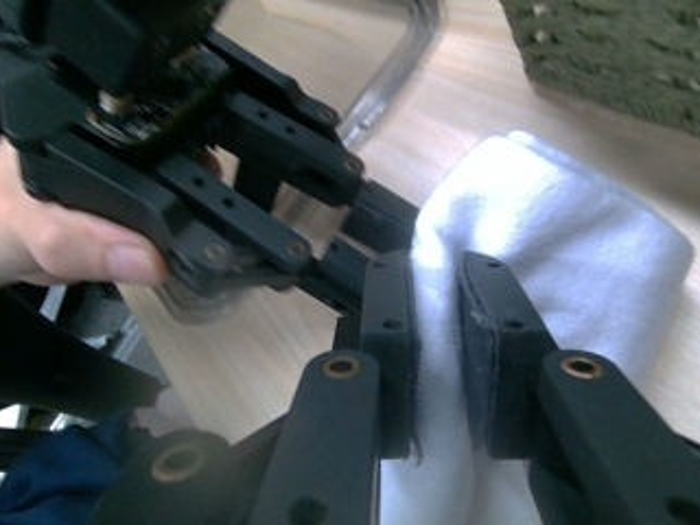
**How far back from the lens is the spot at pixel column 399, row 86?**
220 mm

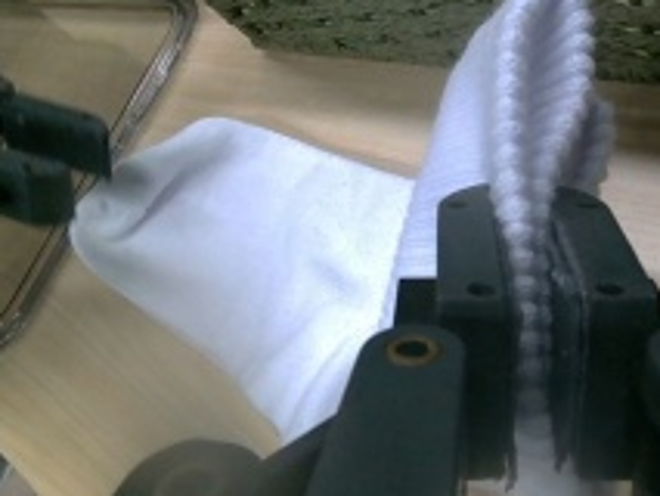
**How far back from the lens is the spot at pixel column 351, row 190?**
235 mm

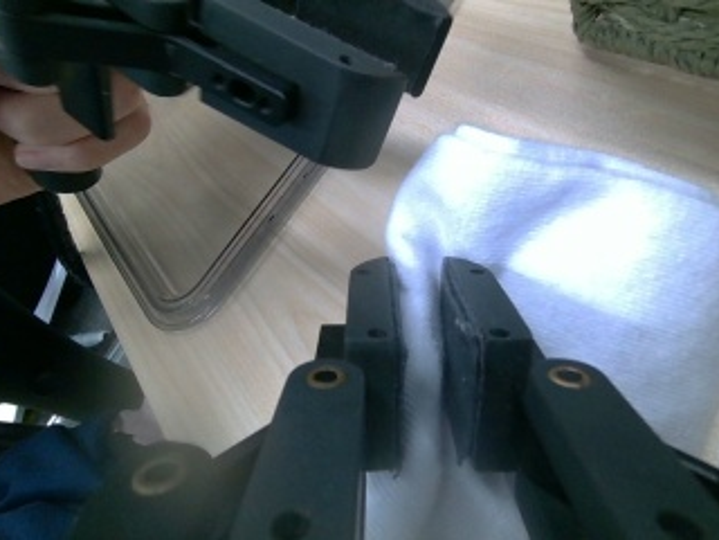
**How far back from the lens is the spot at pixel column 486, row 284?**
87 mm

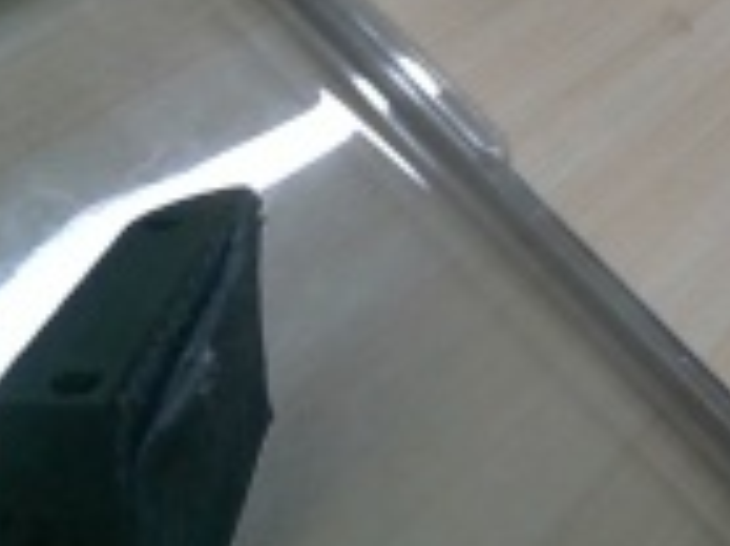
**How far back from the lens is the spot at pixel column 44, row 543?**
72 mm

